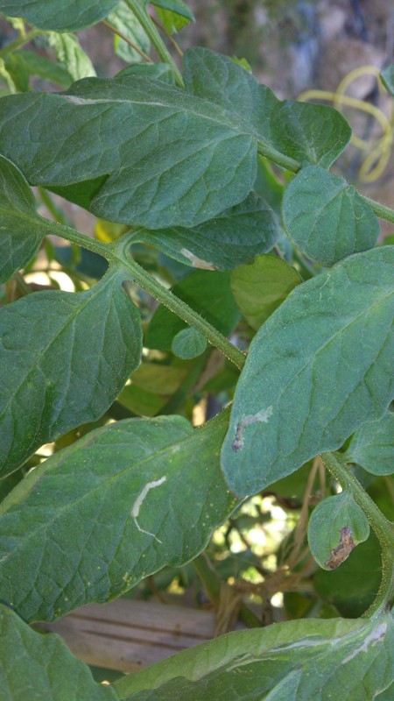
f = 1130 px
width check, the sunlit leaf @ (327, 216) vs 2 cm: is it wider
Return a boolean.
True
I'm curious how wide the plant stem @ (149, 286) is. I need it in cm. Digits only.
0.4
